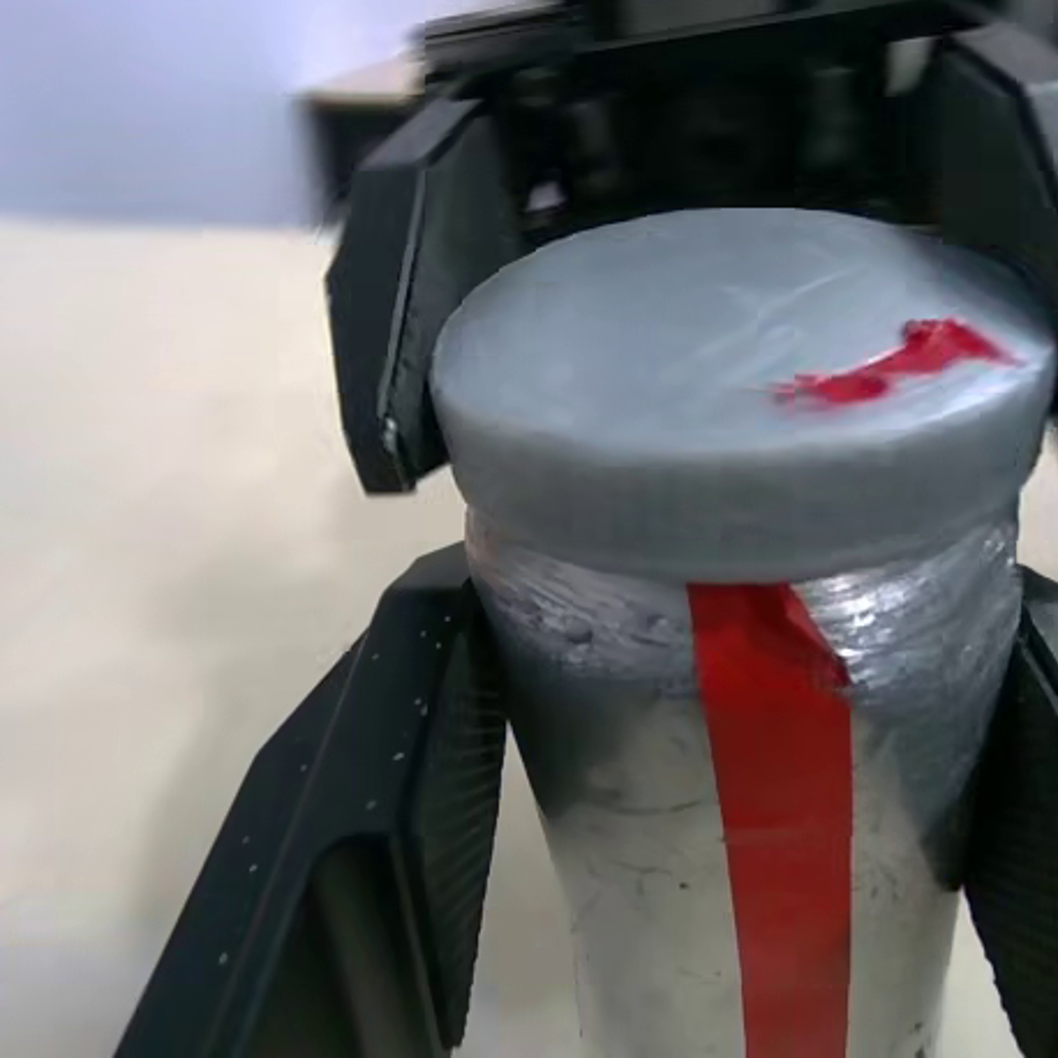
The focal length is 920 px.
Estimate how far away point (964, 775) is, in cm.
7.2
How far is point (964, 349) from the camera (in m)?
0.062
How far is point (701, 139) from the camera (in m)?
0.123
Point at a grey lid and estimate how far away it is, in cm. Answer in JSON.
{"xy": [624, 428], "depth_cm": 5.9}
